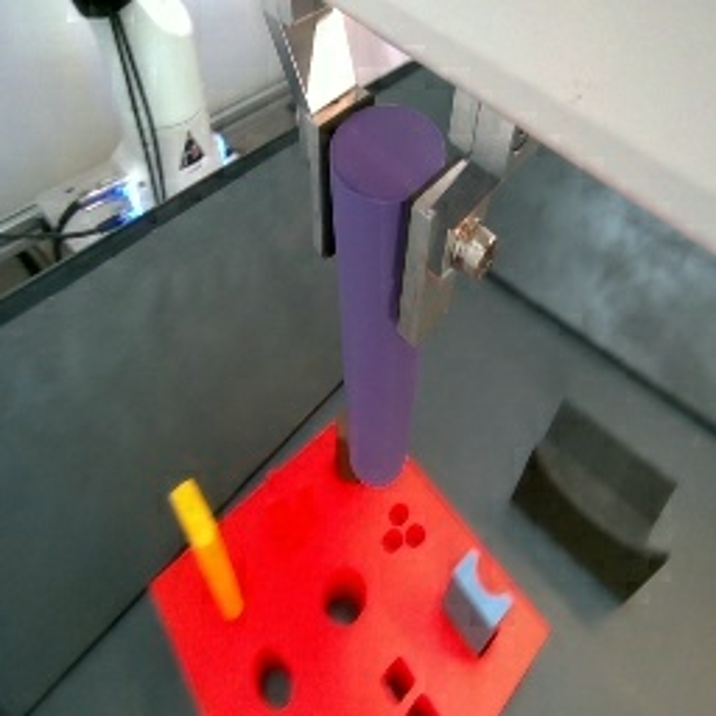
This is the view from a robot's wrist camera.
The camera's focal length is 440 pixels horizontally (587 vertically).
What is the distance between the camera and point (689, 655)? around 0.384 metres
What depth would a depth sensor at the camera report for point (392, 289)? around 0.134 metres
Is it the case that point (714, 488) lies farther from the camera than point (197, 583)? yes
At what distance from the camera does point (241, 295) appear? around 0.460 metres
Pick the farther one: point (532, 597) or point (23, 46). point (23, 46)
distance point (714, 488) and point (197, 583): around 0.534 metres
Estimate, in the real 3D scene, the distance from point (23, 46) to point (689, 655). around 1.042 metres
